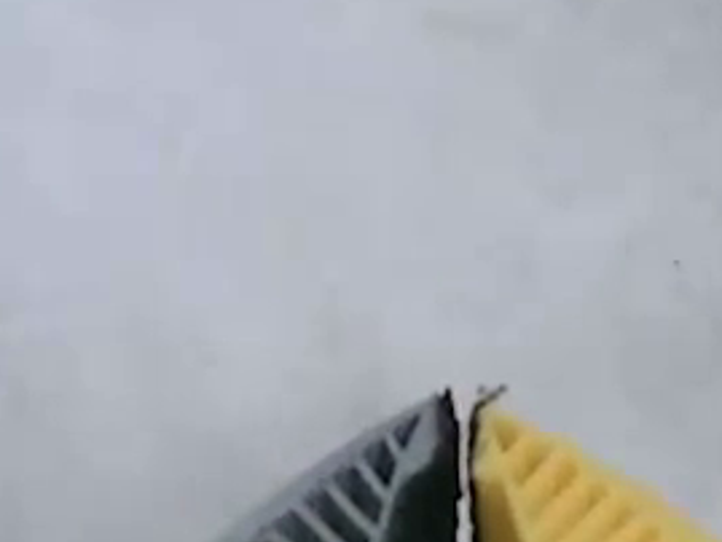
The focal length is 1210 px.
Input: Tell me which of the point at <122, 427> and the point at <17, 25> sits nearer to the lens. Reply in plain English.
Output: The closer one is the point at <122, 427>.
Input: If I'm looking through this camera, how far away is the point at <328, 508>? Reply in plain English.
Output: Approximately 119 millimetres.
Input: the camera and the point at <159, 124> more than 440 millimetres apart?
Output: No.
Input: What's the distance to the point at <658, 355> from the camera position? Reply in plain English.
Output: 179 millimetres, roughly.
Input: Could you check if the point at <500, 342> is closer to the camera than 430 millimetres?
Output: Yes.
Input: How far into the scene is the point at <84, 68>, counting from the camera? Reply in plain English.
Output: Maybe 243 millimetres.
Input: If I drew a straight line from the point at <328, 508> to the point at <84, 68>, how long would it be? Reply in plain English.
Output: About 147 millimetres, straight-line.
